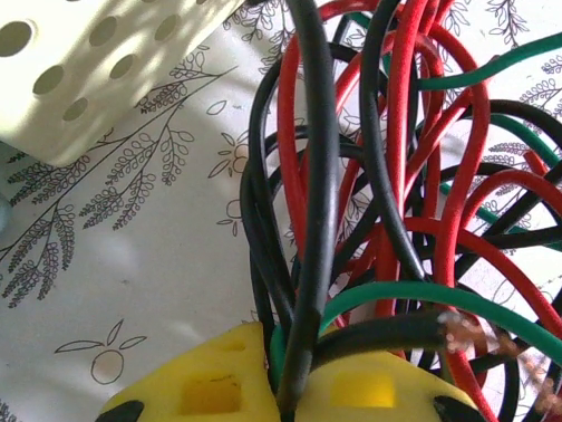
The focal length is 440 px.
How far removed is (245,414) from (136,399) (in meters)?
0.017

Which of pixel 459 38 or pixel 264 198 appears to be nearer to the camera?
pixel 264 198

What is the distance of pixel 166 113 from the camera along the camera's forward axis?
0.125m

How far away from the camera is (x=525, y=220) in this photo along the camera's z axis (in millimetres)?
126

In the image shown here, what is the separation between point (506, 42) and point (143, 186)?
12.3 cm

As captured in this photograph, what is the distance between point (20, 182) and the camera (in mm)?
118

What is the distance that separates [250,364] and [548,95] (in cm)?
12.5

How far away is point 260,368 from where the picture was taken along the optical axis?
74 mm

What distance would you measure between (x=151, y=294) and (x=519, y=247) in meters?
0.093

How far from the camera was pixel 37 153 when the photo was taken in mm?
102

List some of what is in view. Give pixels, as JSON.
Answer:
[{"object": "black cable", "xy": [318, 179]}]

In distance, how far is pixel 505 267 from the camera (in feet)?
0.306

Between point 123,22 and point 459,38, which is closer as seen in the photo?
point 123,22

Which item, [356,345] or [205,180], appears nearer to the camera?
[356,345]

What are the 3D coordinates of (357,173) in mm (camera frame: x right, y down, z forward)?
(21, -10, 117)

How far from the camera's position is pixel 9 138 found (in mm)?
90

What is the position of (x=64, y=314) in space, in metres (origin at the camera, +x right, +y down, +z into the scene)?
(-0.056, 0.027, 0.113)

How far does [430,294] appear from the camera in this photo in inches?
2.72
